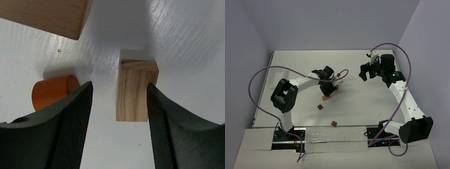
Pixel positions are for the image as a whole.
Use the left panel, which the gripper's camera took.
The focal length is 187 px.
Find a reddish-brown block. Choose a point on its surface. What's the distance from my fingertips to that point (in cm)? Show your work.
Where the fingertips would meet: pixel (118, 85), depth: about 14.9 cm
Reddish-brown block: pixel (53, 92), depth: about 14.2 cm
Forward = object depth - fingertip depth = 14.2 - 14.9 = -0.7 cm
Right of the fingertips: about -5.0 cm
Down from the fingertips: about 0.4 cm
Straight-line distance = sqrt(forward^2 + right^2 + down^2) = sqrt((-0.7)^2 + (-5.0)^2 + 0.4^2) = 5.1 cm
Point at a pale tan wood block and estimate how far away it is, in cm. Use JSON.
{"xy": [136, 91], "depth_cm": 15.6}
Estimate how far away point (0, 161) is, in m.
0.048
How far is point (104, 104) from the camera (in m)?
0.181
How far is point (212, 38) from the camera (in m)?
0.148
